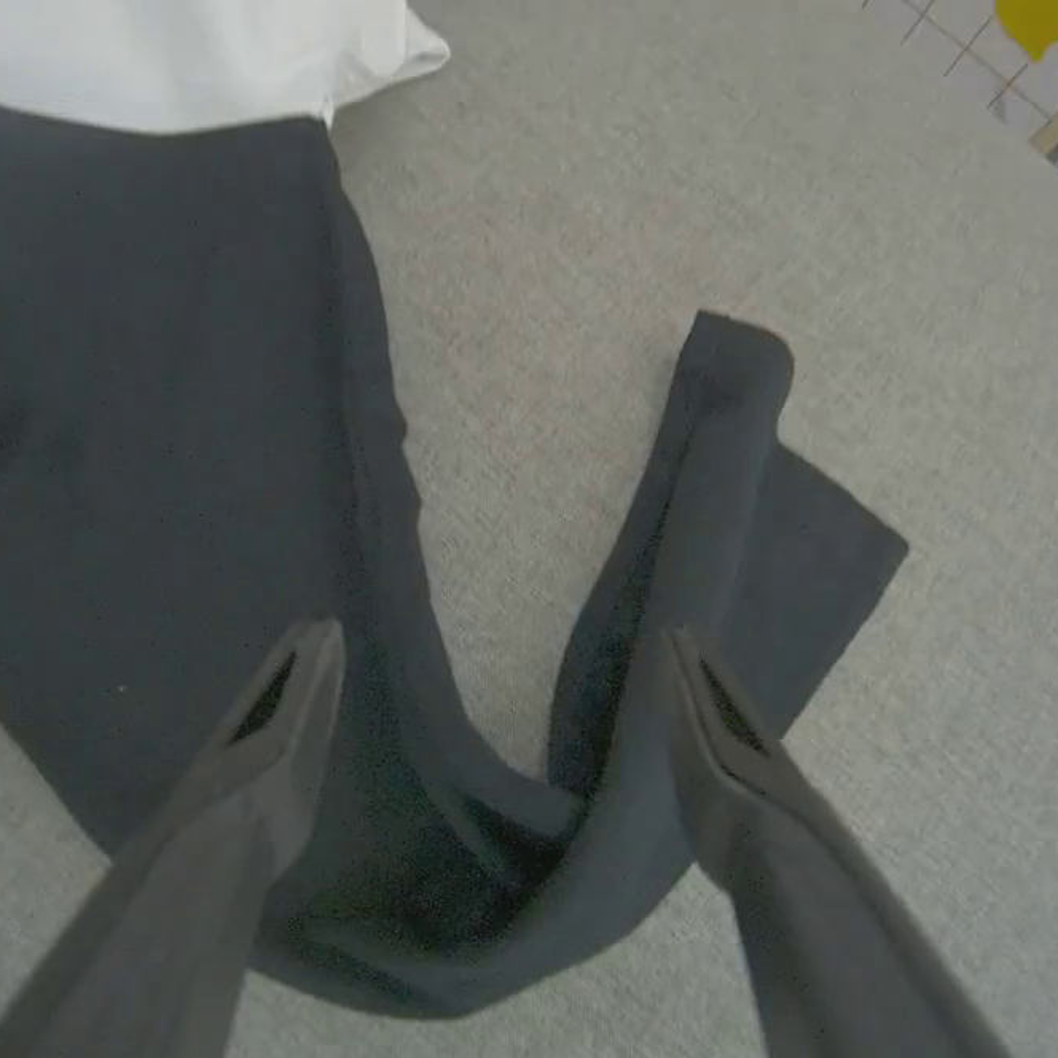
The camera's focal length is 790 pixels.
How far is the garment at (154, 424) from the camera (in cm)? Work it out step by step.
Actual size ≈ 16.0 cm
Endpoints: (9, 729), (302, 117)
Size in the image = sqrt((302 - 9)^2 + (729 - 117)^2) = 679 px
Distance = focal length * actual size / size in the image = 790 * 16.0 / 679 = 18.6 cm
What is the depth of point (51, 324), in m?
0.187
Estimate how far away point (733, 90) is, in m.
0.273
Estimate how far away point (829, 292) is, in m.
0.250
